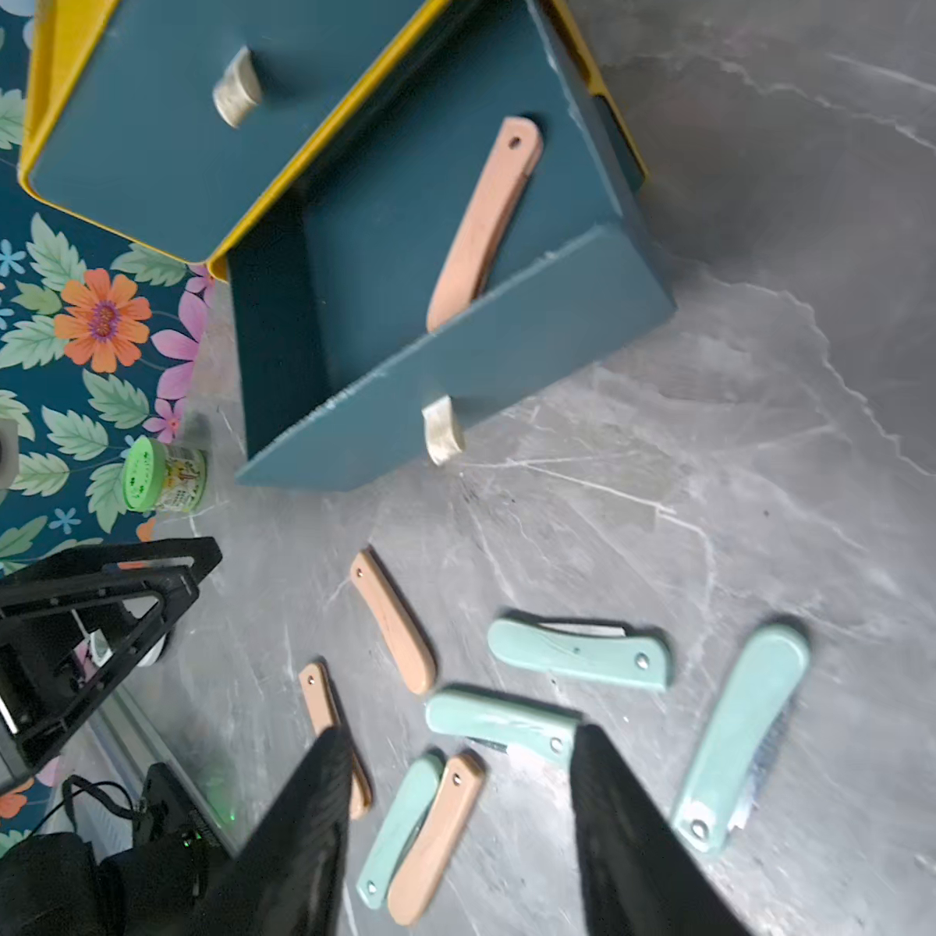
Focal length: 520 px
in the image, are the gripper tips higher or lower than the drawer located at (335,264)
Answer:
lower
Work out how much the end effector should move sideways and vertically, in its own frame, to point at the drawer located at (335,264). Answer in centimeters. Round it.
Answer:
left: 7cm and up: 4cm
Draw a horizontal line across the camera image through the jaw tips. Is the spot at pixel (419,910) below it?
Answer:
yes
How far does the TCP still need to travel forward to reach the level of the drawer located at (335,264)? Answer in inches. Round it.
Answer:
10in
